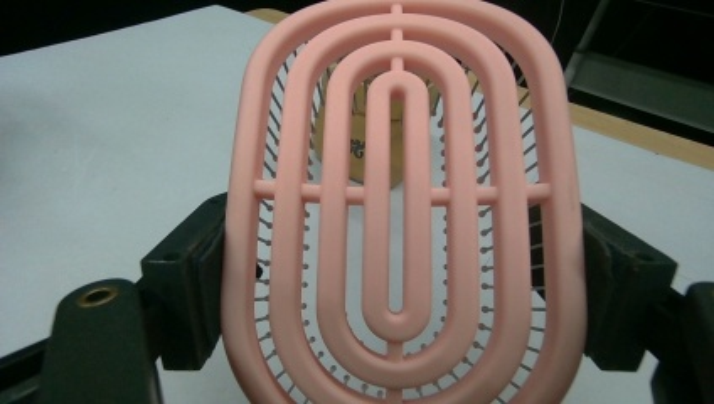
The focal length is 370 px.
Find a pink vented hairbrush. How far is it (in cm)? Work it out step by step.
Location: (413, 324)
Opposite edges: (228, 201), (578, 201)
Span in pixels = 578 − 228 = 350 px
Physical span ≈ 6.7 cm
Distance from the camera = focal length × physical span ÷ span in pixels = 370 × 6.7 ÷ 350 = 7.1 cm
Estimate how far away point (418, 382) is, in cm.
6.9
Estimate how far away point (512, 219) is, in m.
0.068
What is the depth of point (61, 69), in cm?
37.1
